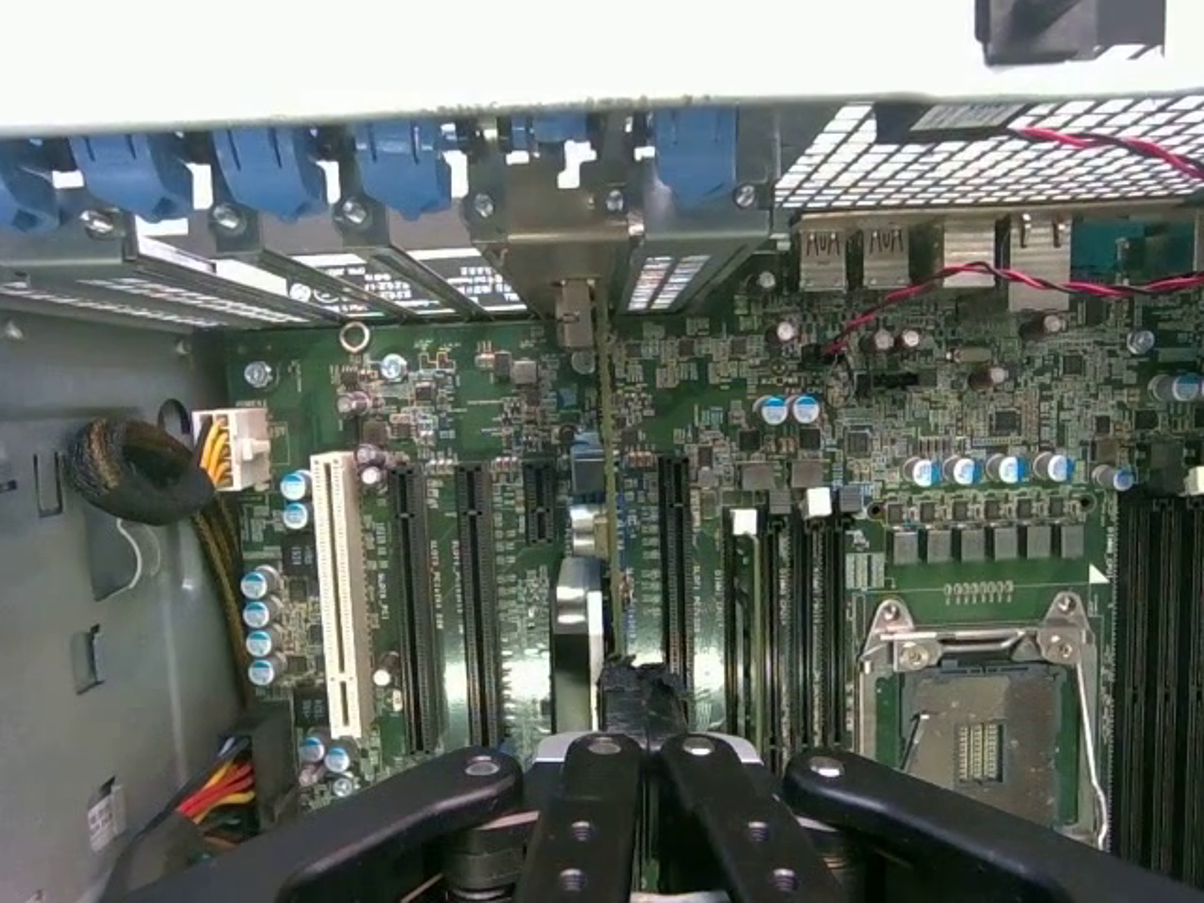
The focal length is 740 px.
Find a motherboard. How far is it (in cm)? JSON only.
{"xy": [862, 540], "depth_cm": 23.0}
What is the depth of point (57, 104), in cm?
7.5
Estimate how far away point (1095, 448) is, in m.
0.228
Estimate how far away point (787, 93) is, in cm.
7.5
